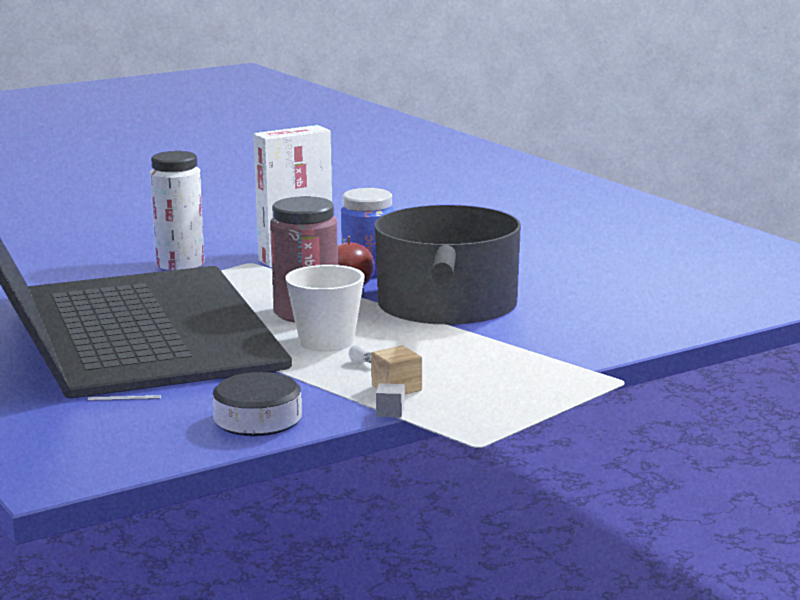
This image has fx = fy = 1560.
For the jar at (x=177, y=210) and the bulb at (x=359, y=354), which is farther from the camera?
jar
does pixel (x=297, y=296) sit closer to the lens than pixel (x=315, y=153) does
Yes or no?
yes
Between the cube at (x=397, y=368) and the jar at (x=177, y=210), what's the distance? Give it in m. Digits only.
0.50
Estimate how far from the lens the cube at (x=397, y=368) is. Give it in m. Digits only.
1.56
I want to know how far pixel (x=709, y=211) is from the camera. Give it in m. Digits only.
4.13
